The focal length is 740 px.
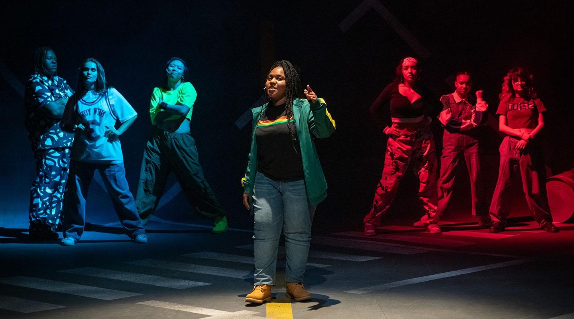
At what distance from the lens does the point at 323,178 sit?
19.2 feet

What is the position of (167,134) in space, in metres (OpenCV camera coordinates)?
(-1.64, -0.35, 10.16)

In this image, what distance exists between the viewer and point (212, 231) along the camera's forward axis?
10188 millimetres

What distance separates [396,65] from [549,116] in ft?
9.02

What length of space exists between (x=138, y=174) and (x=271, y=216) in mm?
7072

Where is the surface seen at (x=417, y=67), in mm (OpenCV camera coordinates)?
(1651, -1160, 9406)

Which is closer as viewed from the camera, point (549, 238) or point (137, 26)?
point (549, 238)

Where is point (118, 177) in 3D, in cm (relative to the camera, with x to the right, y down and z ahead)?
(-209, 22, 919)

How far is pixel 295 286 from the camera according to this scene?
5.77 meters

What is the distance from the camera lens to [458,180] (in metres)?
13.5

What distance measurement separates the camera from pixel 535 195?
9.69m

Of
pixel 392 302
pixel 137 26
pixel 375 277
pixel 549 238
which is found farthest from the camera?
pixel 137 26

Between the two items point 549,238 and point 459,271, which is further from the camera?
point 549,238

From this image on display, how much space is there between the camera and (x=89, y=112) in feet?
29.9

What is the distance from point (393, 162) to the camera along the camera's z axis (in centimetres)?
955

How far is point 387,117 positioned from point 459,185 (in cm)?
393

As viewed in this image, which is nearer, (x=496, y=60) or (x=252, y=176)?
(x=252, y=176)

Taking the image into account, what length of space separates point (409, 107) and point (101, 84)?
3.87 m

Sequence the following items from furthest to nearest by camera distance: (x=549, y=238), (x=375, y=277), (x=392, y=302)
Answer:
(x=549, y=238) > (x=375, y=277) > (x=392, y=302)

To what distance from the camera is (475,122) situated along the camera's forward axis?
392 inches

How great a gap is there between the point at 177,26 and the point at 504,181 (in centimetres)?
596

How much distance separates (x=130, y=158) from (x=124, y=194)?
10.8 feet

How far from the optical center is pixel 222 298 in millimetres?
5855
